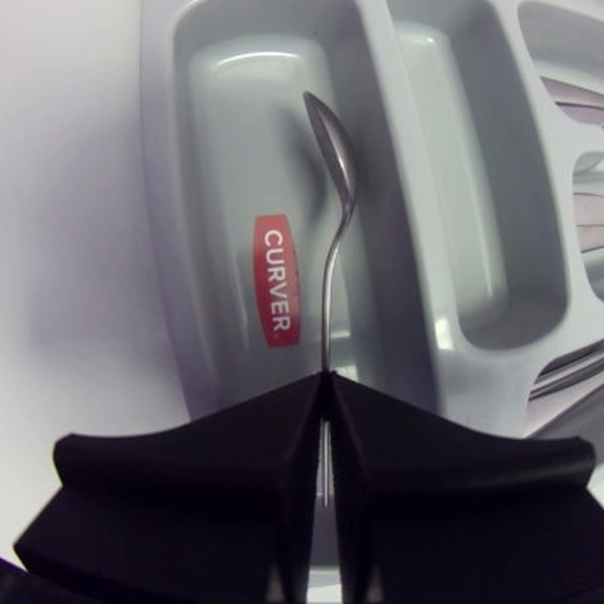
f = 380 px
What is the longest dimension of the red label? Measure in inches.
1.7
From this photo, how wide is the red label? Measure in inches.
0.6
How far back from the lens is the gripped spoon? Measure in inches.
4.3
